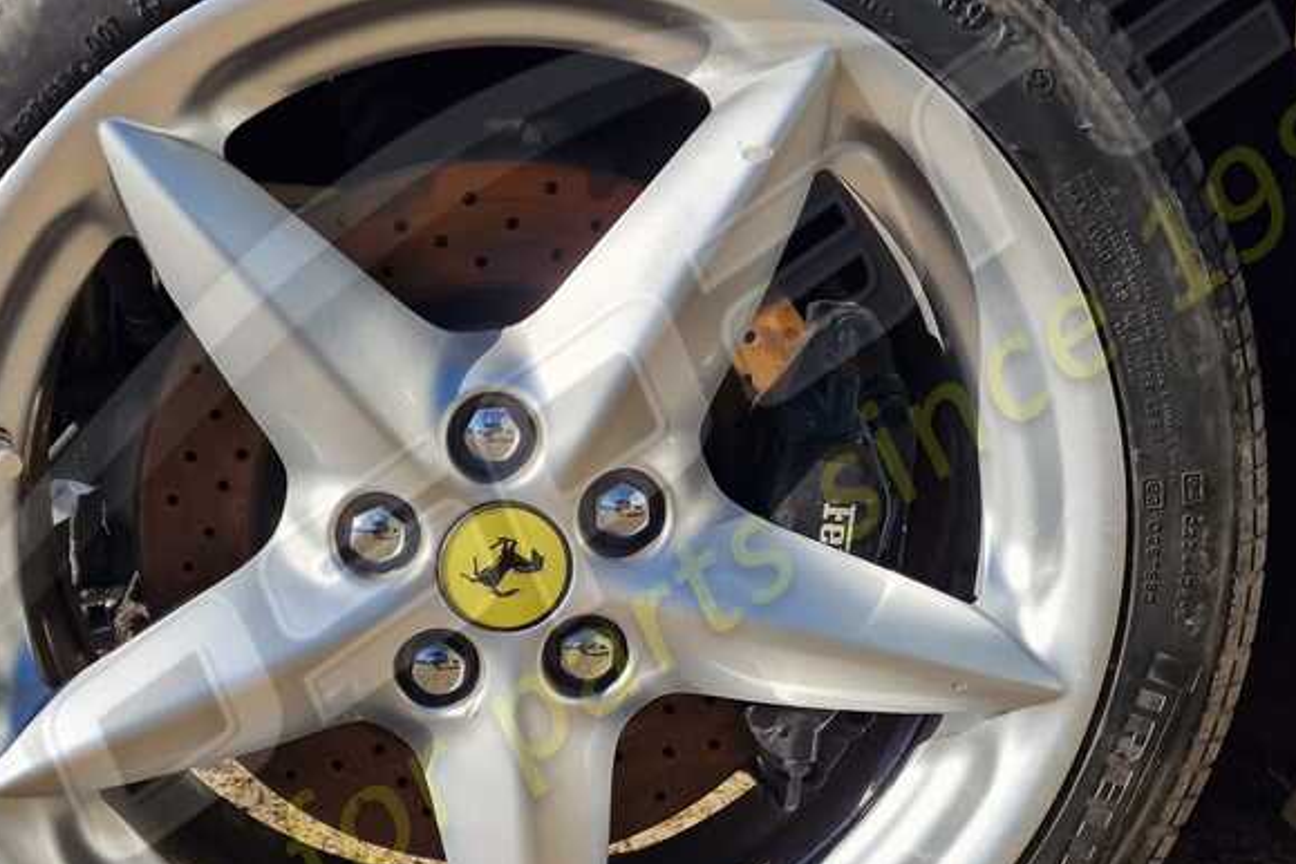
Measured across, the brake rotor comes to 0.311 m.
Looking through the camera, the brake rotor is about 0.814 m away.
A straight line from the brake rotor at column 231, row 468 to the brake caliper at column 820, row 489 would be 0.271 m long.
The true length of the brake caliper, not its pixel size, is 0.233 m.
